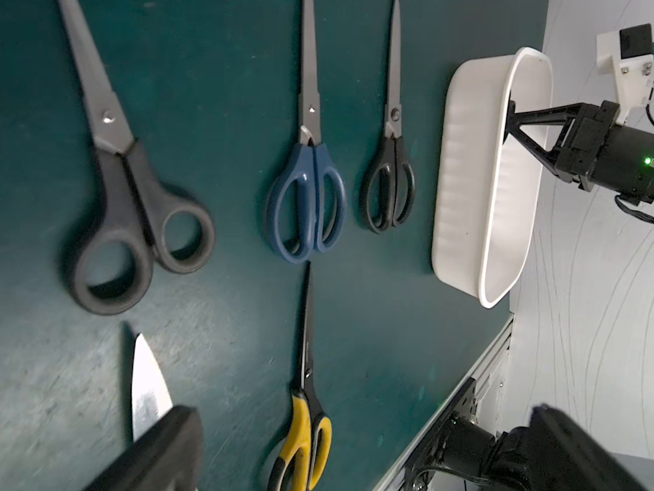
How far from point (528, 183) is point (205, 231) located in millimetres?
398

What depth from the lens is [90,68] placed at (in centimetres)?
15.1

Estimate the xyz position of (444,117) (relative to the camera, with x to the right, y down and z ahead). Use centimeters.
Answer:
(11.6, -11.9, 36.4)

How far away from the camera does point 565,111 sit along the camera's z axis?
1.176 feet

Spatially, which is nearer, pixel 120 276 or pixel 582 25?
pixel 120 276

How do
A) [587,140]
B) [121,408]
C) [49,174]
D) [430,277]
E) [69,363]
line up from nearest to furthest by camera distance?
1. [49,174]
2. [69,363]
3. [121,408]
4. [587,140]
5. [430,277]

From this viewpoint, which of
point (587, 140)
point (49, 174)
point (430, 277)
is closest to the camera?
point (49, 174)

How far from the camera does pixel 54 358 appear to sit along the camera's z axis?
173 mm

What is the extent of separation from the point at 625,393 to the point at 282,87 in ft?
2.512

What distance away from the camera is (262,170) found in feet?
0.738

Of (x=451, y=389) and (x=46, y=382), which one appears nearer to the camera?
(x=46, y=382)

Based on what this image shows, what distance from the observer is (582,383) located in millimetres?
695

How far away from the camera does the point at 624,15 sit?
51.8 centimetres

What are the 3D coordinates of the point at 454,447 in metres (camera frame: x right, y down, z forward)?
(0.173, 0.249, 0.528)

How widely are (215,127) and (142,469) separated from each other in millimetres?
151

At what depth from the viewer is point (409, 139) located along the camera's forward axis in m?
0.330

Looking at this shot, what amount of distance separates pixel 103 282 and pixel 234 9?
0.435 feet

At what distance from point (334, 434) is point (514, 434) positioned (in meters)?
0.294

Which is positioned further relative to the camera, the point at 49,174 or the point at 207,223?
the point at 207,223

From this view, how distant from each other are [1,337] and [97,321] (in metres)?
0.031

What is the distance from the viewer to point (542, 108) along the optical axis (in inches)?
16.37

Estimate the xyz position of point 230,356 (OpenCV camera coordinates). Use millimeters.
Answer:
(-55, 59, 242)

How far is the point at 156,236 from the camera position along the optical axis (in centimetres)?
18.2
